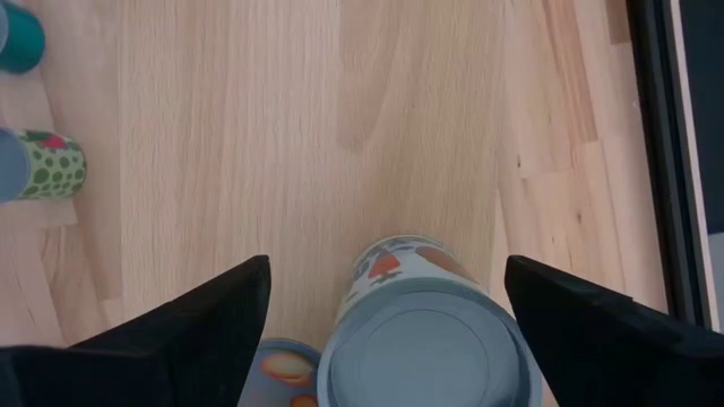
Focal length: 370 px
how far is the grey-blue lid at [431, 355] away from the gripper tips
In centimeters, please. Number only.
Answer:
2.8
